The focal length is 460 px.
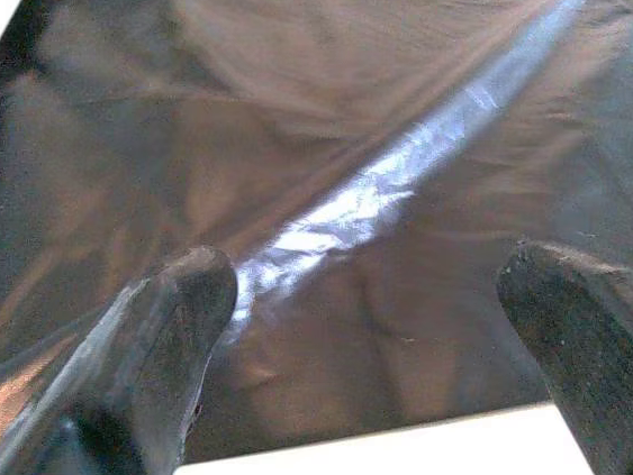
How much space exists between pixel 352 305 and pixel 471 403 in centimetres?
5.8

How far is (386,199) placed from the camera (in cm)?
22.5

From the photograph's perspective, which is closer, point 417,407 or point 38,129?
point 417,407

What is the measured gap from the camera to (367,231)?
210 millimetres

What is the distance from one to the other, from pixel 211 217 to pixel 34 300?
73 mm

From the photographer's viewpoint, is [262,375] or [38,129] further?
[38,129]

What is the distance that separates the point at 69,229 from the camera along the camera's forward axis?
18.1 centimetres

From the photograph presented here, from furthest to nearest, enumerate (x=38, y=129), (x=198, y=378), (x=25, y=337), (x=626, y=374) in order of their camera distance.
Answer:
(x=38, y=129) > (x=25, y=337) > (x=198, y=378) > (x=626, y=374)

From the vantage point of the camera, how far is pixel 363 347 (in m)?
0.173

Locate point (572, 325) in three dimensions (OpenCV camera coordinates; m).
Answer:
(0.045, 0.015, 0.076)

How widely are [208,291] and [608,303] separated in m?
0.070

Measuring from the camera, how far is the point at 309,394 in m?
0.156

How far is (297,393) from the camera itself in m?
0.155

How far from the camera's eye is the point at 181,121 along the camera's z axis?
24.6cm

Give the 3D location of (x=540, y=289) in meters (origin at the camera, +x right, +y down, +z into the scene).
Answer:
(0.044, 0.010, 0.087)

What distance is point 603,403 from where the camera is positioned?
0.068m

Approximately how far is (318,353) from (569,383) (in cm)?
10.2

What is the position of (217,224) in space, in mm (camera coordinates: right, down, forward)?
(-42, -6, 195)

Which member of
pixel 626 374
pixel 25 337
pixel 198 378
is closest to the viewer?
pixel 626 374

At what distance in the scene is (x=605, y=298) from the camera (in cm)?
6.8

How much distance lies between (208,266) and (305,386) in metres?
0.084

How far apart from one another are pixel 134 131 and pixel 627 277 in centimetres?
22.6
